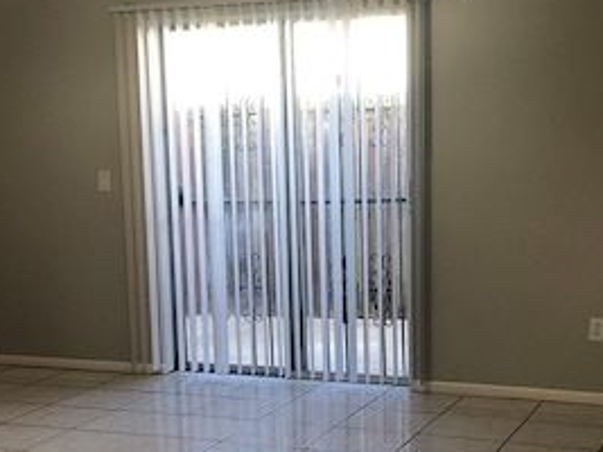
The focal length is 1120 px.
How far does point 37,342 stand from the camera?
664 cm

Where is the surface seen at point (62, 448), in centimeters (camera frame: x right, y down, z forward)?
(-106, 98, 485)

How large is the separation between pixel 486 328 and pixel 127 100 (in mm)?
2333

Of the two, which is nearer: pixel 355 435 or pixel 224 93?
pixel 355 435

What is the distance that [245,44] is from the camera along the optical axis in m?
6.00

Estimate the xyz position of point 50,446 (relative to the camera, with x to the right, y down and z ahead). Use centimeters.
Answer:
(-112, 98, 489)

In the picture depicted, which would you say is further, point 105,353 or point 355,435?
point 105,353

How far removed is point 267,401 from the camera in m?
5.65

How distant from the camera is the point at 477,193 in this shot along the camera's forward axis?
5555mm

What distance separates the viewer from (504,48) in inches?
215

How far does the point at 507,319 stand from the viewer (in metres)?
5.55

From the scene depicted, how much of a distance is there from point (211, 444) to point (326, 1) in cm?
234

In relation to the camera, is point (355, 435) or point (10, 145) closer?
point (355, 435)

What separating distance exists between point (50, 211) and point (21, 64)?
33.6 inches

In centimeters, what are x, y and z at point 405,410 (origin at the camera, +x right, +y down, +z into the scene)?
(50, 89, 537)

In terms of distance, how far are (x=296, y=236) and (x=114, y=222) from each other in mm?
1132

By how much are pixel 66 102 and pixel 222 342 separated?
1.63 m

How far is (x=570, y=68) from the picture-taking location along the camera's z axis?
5346 mm

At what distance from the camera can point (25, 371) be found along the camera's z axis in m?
6.51

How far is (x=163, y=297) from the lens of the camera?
632 centimetres

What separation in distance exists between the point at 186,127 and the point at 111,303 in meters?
1.11
